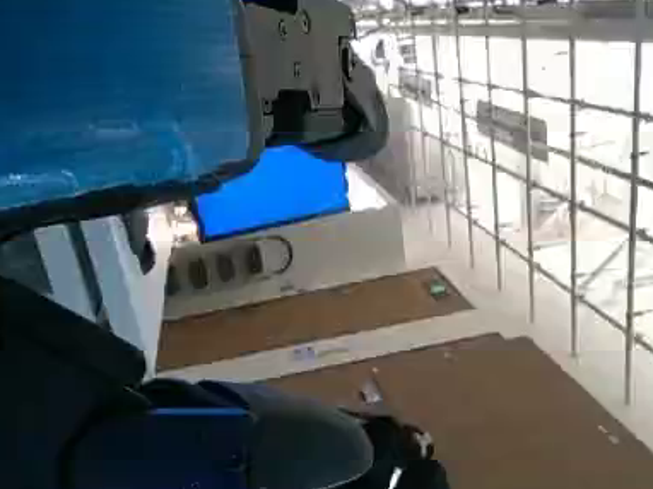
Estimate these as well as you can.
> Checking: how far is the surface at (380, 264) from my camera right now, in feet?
16.4 feet
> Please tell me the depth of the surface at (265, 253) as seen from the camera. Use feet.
16.1 feet
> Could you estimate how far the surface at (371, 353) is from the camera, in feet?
12.9 feet
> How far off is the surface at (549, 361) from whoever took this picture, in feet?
11.9 feet
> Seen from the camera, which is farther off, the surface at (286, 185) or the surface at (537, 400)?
the surface at (537, 400)
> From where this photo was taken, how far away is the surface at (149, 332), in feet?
4.2 feet
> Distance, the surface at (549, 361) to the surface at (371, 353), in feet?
3.2 feet
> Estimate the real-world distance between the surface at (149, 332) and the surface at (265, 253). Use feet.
11.9 feet
